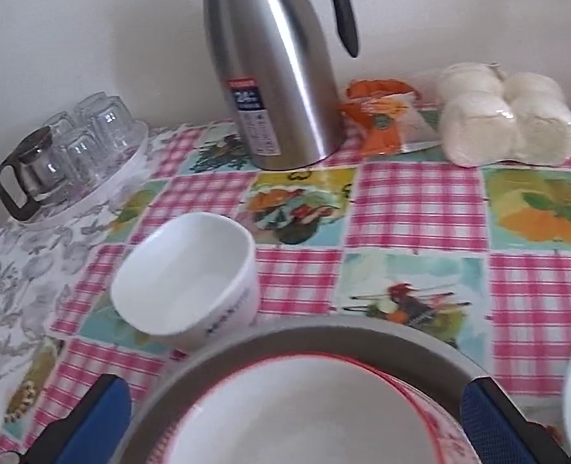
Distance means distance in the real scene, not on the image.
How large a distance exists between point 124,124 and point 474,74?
501 millimetres

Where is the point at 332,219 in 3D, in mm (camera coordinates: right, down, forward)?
(44, -12, 370)

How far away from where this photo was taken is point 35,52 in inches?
24.23

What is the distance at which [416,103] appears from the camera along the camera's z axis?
434mm

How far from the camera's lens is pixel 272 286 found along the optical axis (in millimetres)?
331

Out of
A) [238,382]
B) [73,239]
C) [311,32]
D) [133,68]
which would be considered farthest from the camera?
[133,68]

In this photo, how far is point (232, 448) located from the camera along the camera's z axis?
16.2 centimetres

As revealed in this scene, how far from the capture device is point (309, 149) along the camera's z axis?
1.436 feet

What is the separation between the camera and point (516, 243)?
290 millimetres

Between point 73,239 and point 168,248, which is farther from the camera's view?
point 73,239

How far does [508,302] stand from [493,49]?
35.6cm

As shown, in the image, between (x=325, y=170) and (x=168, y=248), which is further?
(x=325, y=170)

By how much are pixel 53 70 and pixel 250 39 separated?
52.0cm

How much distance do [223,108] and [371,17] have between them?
275mm

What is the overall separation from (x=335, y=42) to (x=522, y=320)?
1.371 ft

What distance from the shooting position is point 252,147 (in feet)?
1.484

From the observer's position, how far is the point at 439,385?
177 millimetres

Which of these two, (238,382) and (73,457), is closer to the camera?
(73,457)

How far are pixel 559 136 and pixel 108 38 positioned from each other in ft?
2.174

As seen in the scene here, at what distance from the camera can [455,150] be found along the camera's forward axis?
36.2cm

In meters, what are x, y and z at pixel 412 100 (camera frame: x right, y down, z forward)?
(0.149, -0.158, 0.437)

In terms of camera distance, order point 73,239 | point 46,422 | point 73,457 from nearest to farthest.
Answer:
point 73,457, point 46,422, point 73,239

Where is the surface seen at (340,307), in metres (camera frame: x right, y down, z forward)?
(0.042, 0.057, 0.297)
